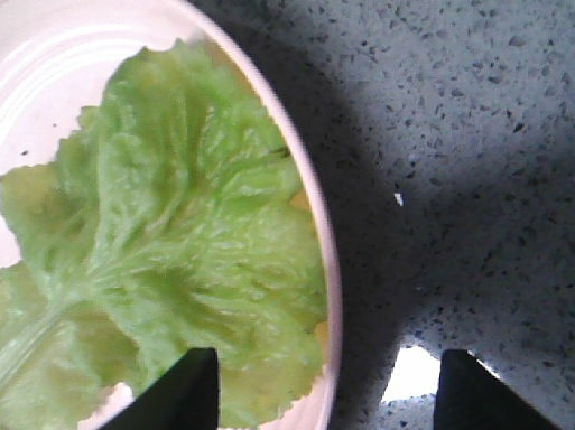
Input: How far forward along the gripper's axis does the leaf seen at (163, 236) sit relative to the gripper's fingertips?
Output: approx. 6.5 centimetres
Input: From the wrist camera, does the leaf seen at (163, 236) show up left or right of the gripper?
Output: left
